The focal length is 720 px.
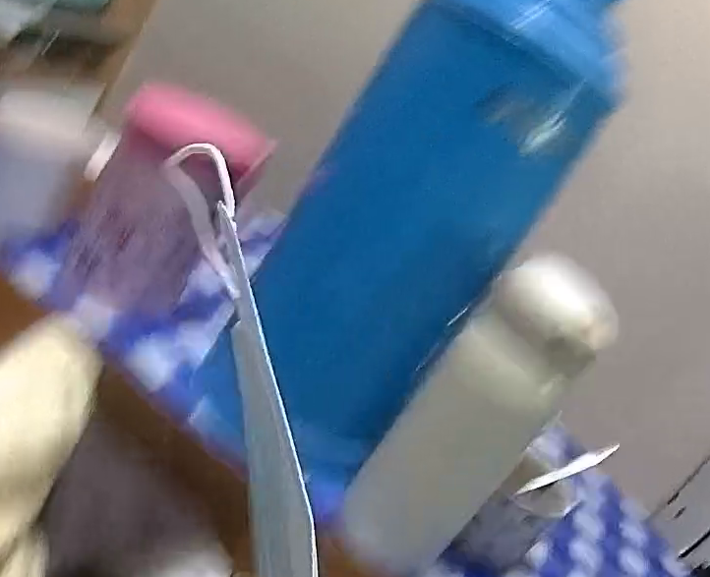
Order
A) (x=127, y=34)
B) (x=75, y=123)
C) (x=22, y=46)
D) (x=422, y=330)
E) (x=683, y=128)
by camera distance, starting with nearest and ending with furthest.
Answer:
(x=422, y=330) → (x=75, y=123) → (x=683, y=128) → (x=22, y=46) → (x=127, y=34)

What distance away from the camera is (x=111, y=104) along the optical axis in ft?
4.308

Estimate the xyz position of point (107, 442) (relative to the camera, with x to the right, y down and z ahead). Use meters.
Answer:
(-0.102, 0.061, 0.286)

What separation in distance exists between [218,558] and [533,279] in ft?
0.652

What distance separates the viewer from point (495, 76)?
35.4 cm

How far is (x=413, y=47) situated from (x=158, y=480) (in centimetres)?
25.2

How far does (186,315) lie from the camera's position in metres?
0.519

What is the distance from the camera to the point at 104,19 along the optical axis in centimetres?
125.8

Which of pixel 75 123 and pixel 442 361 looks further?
pixel 75 123

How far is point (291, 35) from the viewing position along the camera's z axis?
1185 millimetres

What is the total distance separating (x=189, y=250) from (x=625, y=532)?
466mm

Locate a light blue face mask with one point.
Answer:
(279, 472)

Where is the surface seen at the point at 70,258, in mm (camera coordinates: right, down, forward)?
(-188, -26, 468)

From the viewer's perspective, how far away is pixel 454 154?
36.7cm

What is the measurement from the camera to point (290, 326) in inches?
16.20

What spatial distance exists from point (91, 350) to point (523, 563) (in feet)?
1.082

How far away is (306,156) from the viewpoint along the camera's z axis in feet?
3.962

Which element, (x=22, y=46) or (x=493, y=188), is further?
(x=22, y=46)
